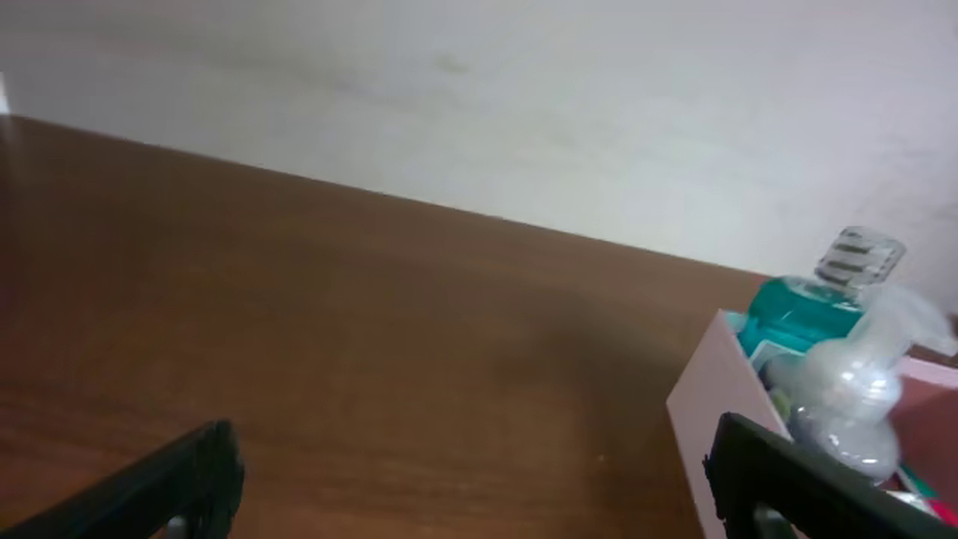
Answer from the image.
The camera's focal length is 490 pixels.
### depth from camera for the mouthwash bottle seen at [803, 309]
Close to 29.8 centimetres.

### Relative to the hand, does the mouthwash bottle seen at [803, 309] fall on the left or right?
Right.

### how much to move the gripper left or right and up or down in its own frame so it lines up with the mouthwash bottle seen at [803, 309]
It's 20.0 centimetres to the right and 8.0 centimetres down.

